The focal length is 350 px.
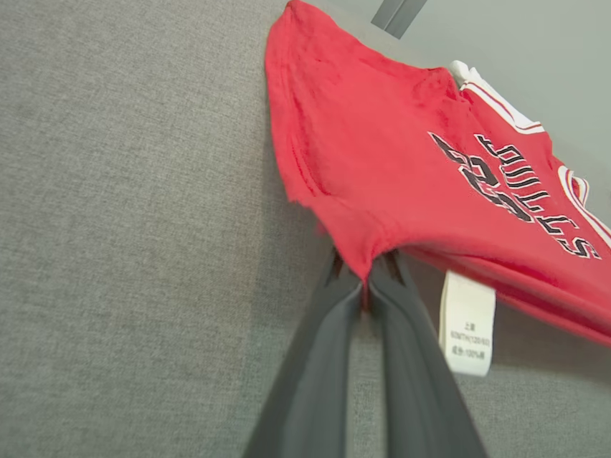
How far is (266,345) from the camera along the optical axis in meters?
0.18

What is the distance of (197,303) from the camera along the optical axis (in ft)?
0.57

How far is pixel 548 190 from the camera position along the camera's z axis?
1.102 ft

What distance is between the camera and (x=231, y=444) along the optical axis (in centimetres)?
16.1

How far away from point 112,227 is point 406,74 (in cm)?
29.5

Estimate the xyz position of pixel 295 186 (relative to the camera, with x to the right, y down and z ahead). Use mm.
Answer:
(-5, -24, 194)

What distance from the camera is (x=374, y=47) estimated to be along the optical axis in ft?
1.20

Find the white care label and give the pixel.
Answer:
[466, 322]

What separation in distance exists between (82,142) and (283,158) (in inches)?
3.97

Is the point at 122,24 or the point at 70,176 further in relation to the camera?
the point at 122,24

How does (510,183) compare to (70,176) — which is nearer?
(70,176)

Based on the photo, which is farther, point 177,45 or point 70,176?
point 177,45

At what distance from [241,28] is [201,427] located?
0.895 ft

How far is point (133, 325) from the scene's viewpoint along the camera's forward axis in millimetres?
162

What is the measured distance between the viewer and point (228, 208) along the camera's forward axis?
0.20 m

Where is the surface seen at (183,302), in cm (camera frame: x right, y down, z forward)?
(-5.6, 3.4, 17.2)

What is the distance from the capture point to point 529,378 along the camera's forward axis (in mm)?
235

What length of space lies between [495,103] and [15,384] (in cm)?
47.1
